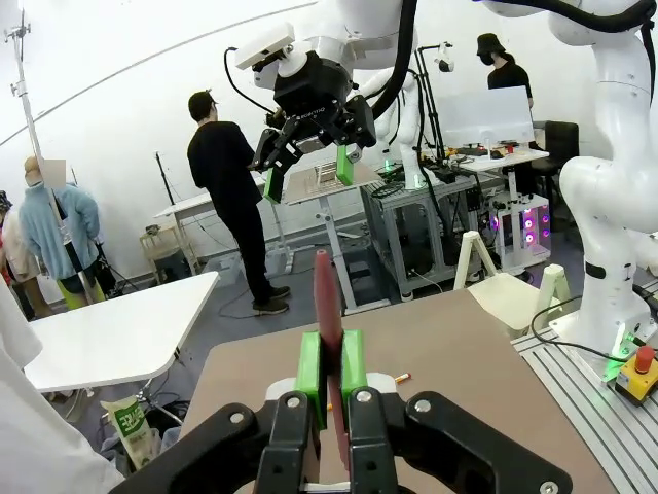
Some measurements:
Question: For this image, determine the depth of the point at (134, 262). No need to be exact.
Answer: 418 cm

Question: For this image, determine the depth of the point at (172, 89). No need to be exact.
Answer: 352 cm

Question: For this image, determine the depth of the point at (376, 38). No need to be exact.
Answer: 43 cm

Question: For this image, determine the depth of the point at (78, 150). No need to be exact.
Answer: 362 cm

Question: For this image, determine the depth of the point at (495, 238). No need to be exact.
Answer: 250 cm

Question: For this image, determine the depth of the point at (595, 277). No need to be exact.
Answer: 59 cm

